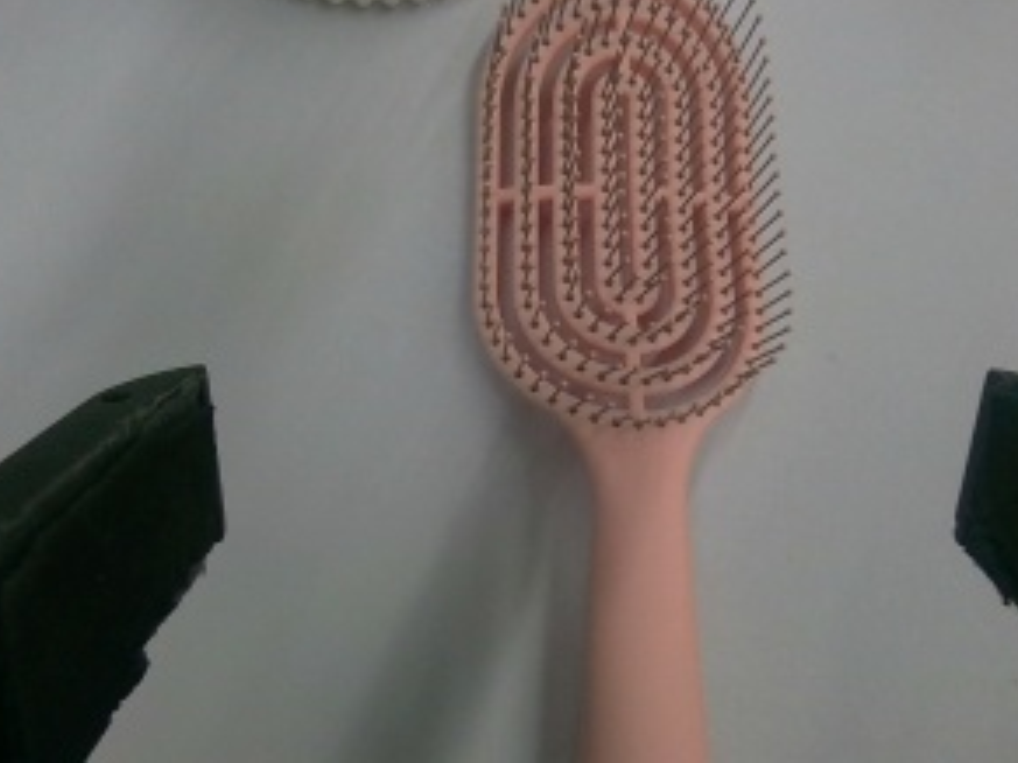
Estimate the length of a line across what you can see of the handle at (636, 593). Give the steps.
Actual size ≈ 2.2 cm
Edges: (594, 594), (696, 593)
Size in pixels = √((696 - 594)² + (594 - 593)²) = 102 px
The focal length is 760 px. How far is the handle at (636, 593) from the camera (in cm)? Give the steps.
Distance = focal length · actual size / size in pixels = 760 · 2.2 / 102 = 16.4 cm
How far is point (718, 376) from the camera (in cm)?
17.5
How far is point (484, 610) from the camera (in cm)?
17.7
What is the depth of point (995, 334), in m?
0.200
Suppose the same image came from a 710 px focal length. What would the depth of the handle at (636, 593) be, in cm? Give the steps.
Distance = focal length · actual size / size in pixels = 710 · 2.2 / 102 = 15.3 cm
